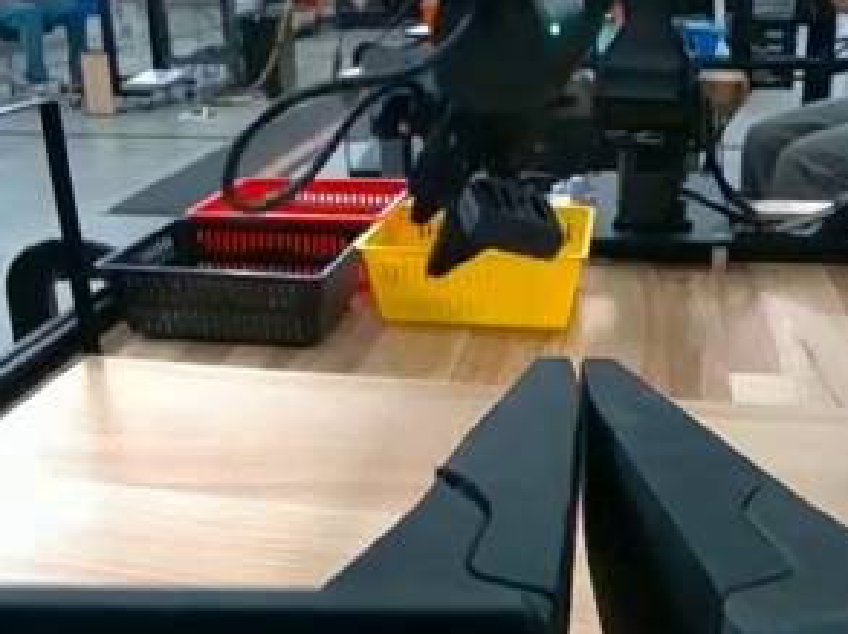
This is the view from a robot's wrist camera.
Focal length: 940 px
how far between the yellow basket at pixel <507, 290> and the black basket at pixel <198, 290>
(A) 9cm
(B) 20cm
=> B
Estimate the physical length of the black basket at pixel <198, 290> from the picture.
(A) 34cm
(B) 11cm
(C) 23cm
(D) 16cm
=> D
Find the depth of the yellow basket at pixel <507, 290>.
(A) 62cm
(B) 125cm
=> A
